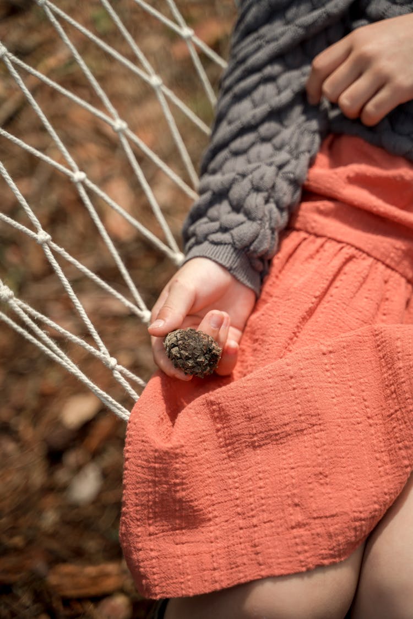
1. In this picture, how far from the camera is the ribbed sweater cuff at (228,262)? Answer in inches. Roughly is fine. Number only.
31
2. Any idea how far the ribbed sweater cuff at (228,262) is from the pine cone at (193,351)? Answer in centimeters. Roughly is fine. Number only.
11
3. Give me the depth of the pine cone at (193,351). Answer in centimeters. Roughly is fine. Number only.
71
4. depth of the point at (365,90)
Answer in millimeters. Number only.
766
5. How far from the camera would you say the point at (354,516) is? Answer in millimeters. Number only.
664
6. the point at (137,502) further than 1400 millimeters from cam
No.
